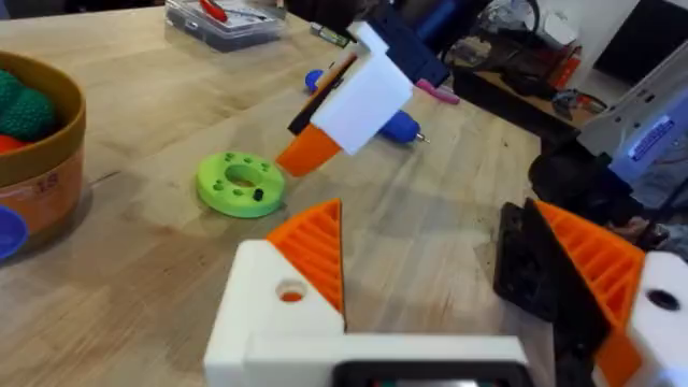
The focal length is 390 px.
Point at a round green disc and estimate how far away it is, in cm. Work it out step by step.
Location: (240, 181)
Opposite edges: (197, 185), (284, 185)
Size in the image = 284 - 197 = 87 px
Real size ≈ 8.5 cm
Depth = focal length · real size / size in the image = 390 · 8.5 / 87 = 38.1 cm
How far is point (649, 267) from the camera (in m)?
0.12
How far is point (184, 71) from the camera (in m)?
0.57
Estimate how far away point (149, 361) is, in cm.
25.4
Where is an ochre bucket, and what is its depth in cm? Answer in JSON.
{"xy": [39, 167], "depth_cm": 23.9}
